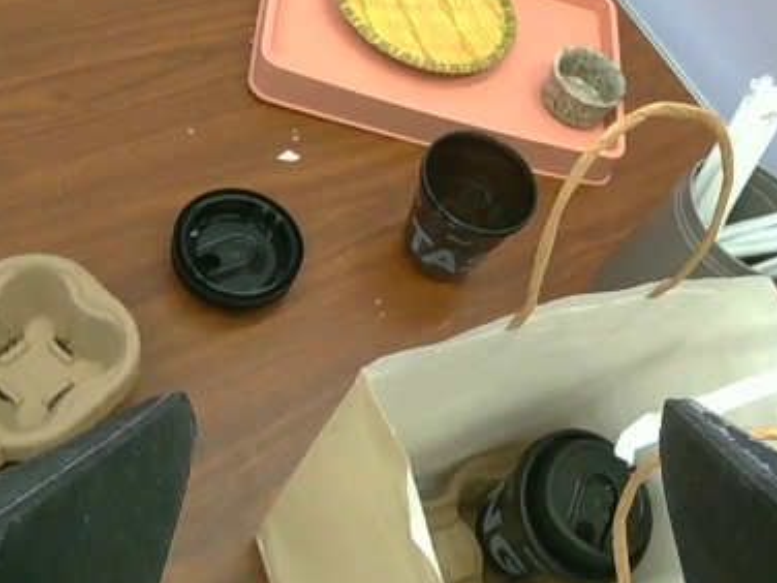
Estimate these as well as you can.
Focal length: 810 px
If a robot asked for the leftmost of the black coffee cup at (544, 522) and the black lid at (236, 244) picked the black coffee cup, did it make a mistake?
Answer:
Yes.
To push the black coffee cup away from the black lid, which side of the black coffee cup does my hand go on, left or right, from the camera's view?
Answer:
Left.
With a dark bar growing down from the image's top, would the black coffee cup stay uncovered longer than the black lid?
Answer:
Yes.
